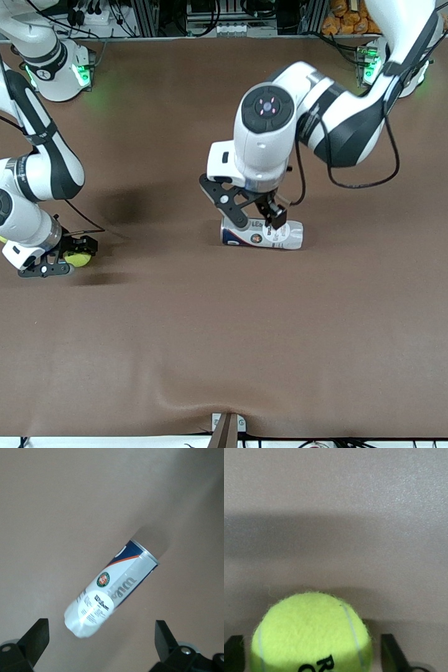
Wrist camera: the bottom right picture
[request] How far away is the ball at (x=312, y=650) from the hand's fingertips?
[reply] ~47 millimetres
